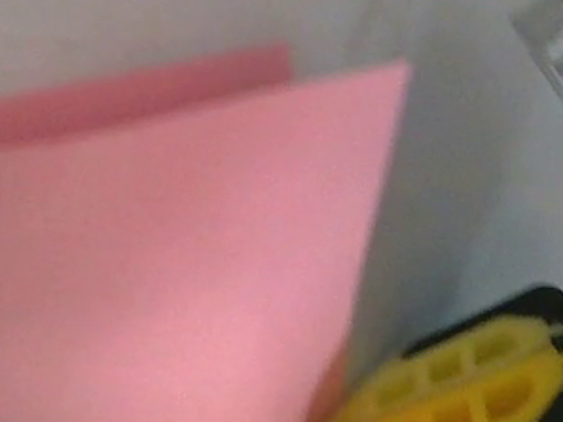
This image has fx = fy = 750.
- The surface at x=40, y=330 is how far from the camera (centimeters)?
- 12.3 cm
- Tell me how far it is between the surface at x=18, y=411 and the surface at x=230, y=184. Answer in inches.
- 2.3 in
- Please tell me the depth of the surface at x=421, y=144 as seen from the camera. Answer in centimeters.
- 19.5 cm
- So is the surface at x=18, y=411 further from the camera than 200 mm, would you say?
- no
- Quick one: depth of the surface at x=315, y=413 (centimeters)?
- 17.3 cm
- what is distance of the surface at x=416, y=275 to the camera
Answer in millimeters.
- 197 mm
